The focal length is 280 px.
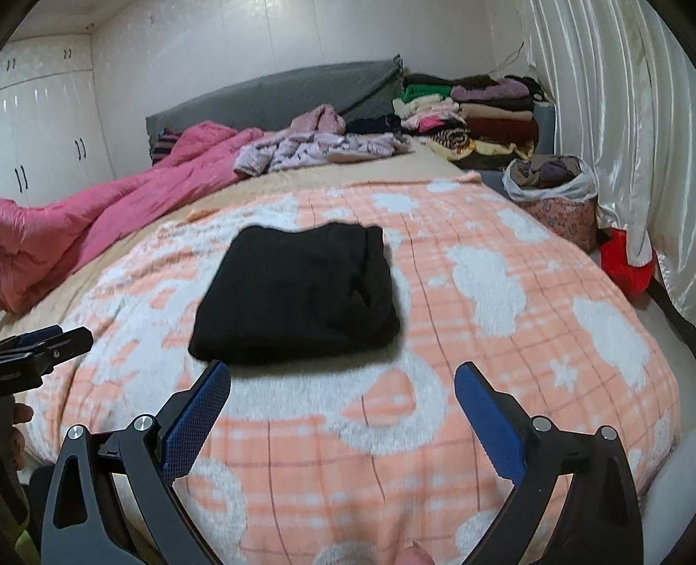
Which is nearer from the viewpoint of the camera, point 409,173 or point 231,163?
point 409,173

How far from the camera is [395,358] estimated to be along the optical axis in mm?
241

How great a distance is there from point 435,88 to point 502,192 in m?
0.796

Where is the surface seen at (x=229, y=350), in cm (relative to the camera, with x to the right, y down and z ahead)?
(-11.0, 6.3, 23.7)

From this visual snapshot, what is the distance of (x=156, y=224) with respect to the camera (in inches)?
30.73

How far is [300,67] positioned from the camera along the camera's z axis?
5.634 feet

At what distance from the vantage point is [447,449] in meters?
0.164

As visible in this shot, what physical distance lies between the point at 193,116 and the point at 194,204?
1496 mm

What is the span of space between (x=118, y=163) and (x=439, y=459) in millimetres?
3320

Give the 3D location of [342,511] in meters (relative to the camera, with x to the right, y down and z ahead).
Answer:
(-0.003, 0.156, 0.143)

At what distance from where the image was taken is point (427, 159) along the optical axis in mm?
932

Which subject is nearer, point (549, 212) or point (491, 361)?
point (491, 361)

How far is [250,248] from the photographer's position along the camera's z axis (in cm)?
34.5

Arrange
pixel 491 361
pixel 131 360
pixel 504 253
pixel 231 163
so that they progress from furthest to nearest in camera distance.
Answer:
pixel 231 163 → pixel 504 253 → pixel 131 360 → pixel 491 361

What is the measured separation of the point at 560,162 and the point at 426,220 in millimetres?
1260

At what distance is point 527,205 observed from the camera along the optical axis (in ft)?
3.844

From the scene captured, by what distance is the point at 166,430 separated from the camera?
6.0 centimetres

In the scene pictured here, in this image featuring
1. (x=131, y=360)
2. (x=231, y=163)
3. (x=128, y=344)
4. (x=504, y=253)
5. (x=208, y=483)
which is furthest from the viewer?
(x=231, y=163)

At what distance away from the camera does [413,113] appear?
148.4 centimetres

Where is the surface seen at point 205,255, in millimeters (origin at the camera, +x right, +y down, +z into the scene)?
(-265, -51, 471)

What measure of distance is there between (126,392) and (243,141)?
5.178 ft

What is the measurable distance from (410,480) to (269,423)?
0.395ft

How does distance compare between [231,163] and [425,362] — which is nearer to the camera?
[425,362]
